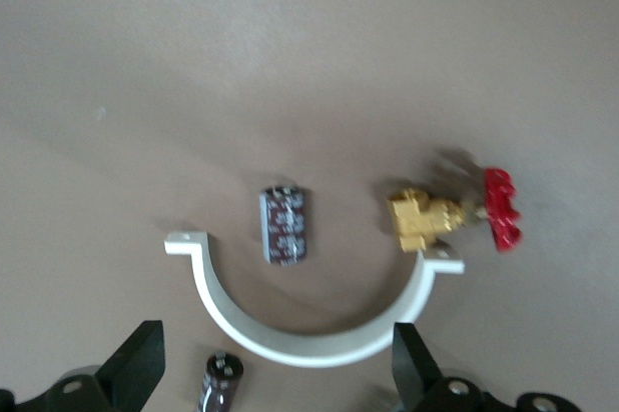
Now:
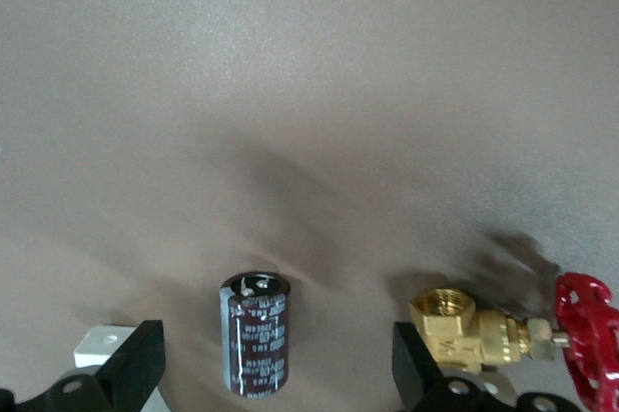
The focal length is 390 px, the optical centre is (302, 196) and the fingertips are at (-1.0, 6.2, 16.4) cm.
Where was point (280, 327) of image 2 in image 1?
[300, 217]
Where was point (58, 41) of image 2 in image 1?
[142, 36]
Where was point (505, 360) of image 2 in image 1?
[447, 229]
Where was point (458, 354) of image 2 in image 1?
[417, 227]
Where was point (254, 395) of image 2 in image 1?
[285, 262]
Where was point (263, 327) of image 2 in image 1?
[290, 215]
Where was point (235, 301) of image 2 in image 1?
[270, 199]
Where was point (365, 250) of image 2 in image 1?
[355, 166]
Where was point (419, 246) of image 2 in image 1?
[391, 161]
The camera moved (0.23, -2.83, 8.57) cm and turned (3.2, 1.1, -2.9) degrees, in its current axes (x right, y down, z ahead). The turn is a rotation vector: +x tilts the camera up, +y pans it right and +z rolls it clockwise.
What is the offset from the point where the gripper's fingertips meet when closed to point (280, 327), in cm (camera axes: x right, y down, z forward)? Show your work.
Same point in image 1: (300, 217)
Lens distortion: small
Corrected for the turn = (300, 217) rotated by (-3.2, -1.1, 2.9) degrees = (291, 239)
Parallax in y = 239 − 327 = -88 px
Pixels from centre = 239 − 196 = 43 px
Depth = (focal length × move down − pixels from centre × move ahead) / parallax = (390 × (-2.83) − 43 × 8.57) / (-88) = (-1103.7 − 368.51) / (-88) = -1472.21 / (-88) = 16.7 cm
Right of the camera = (x − centre x) × depth / focal length = (280 − 302) × 16.7 / 390 = -0.9 cm
Down from the camera = (y − centre y) × depth / focal length = (327 − 196) × 16.7 / 390 = 5.6 cm
From the fingertips = (right, down, depth) − fingertips = (-0.9, 5.6, 16.7) − (-1.0, 6.2, 16.4) = (0.1, -0.6, 0.3) cm
Is that point where the fingertips would close? yes
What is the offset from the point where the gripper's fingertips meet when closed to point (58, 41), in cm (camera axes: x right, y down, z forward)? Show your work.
Same point in image 1: (142, 36)
Lens distortion: small
Corrected for the turn = (142, 36) rotated by (-3.2, -1.1, 2.9) degrees = (144, 52)
Parallax in x = 144 − 58 = 86 px
Pixels from centre = 144 − 302 = -158 px
Depth = (focal length × move right − pixels from centre × move ahead) / parallax = (390 × 0.23 − (-158) × 8.57) / 86 = (89.7 − (-1354.06)) / 86 = 1443.76 / 86 = 16.8 cm
Right of the camera ≈ -10.7 cm
Down from the camera ≈ -6.7 cm
From the fingertips = (right, down, depth) − fingertips = (-10.7, -6.7, 16.8) − (-1.0, 6.2, 16.4) = (-9.7, -12.9, 0.4) cm
Is that point where the fingertips would close? no
